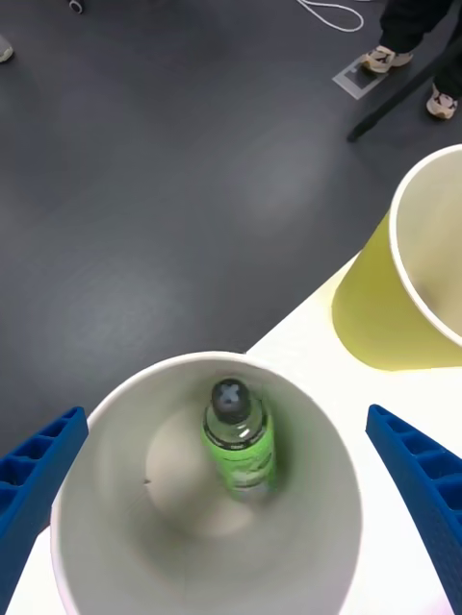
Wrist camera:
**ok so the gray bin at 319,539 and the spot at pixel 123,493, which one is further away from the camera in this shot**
The spot at pixel 123,493

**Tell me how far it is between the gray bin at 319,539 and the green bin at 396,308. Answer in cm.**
20.4 cm

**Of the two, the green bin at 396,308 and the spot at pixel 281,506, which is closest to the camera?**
The green bin at 396,308

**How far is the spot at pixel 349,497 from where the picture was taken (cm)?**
26.8 cm

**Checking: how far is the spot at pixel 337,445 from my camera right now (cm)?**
27.1 cm

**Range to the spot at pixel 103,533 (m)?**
0.301 m

